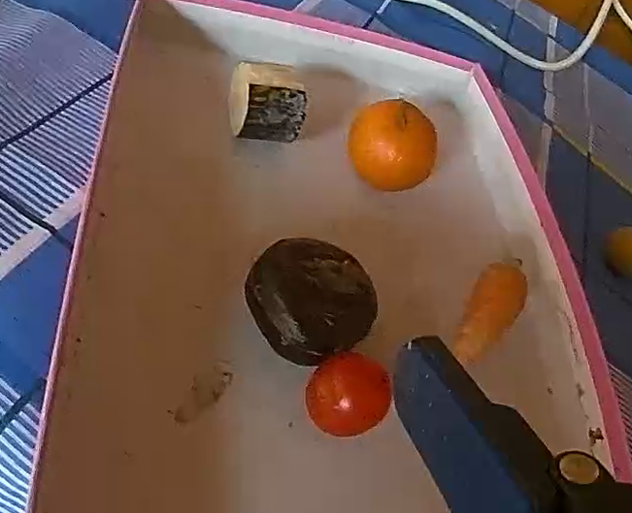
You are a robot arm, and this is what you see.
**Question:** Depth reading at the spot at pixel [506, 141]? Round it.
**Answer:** roughly 28cm

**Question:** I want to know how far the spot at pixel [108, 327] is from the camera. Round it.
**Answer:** roughly 18cm

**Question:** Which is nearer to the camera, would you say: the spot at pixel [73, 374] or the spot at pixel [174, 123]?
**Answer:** the spot at pixel [73, 374]

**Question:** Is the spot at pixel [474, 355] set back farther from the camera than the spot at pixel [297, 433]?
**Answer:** yes

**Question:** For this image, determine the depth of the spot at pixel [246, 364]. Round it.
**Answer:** roughly 19cm

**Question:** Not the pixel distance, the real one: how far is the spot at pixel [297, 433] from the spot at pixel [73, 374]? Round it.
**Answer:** roughly 7cm

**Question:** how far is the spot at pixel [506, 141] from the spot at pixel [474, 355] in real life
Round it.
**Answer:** roughly 12cm

